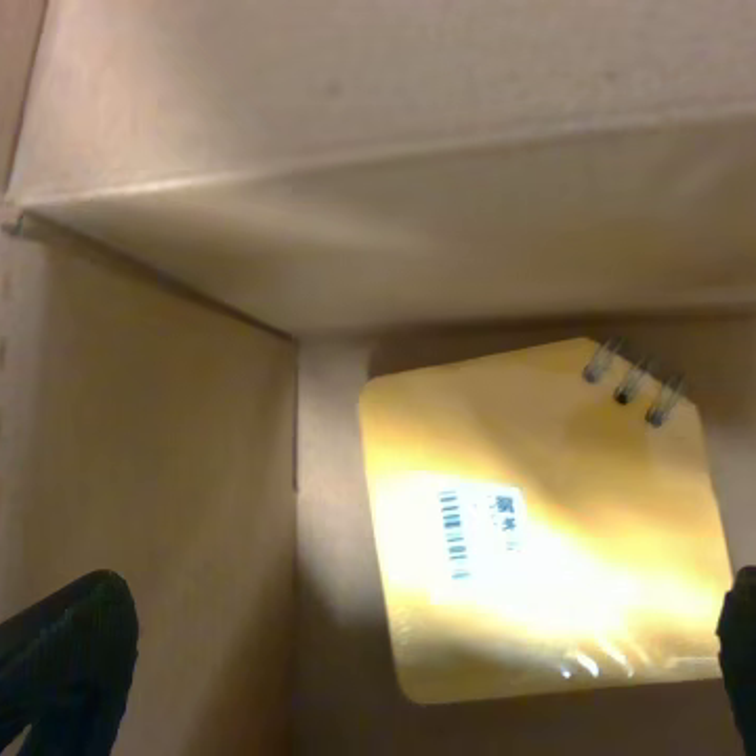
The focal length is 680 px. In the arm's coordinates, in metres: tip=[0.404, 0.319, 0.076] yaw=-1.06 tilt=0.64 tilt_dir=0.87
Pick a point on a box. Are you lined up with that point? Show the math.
Box: pixel (349, 190)
Going straight down, the gripper lands at: (494, 571)
Offset right in the image: about -0.009 m
Offset up in the image: about 0.061 m
Image right, in the arm's axes = (cos(yaw), sin(yaw)) = (cos(-1.06), sin(-1.06)) = (0.489, -0.872)
Image up, in the arm's axes = (-sin(yaw), cos(yaw)) = (0.872, 0.489)
Move = offset right * image right + offset up * image up = -0.009 * (0.489, -0.872) + 0.061 * (0.872, 0.489) = (0.049, 0.038) m
Goal = tip + move = (0.404, 0.319) + (0.049, 0.038) = (0.453, 0.357) m
Length of the move = sqrt(0.049^2 + 0.038^2) = 0.062 m
Lined up (within 0.02 m)? 0.062 >= 0.02, so no
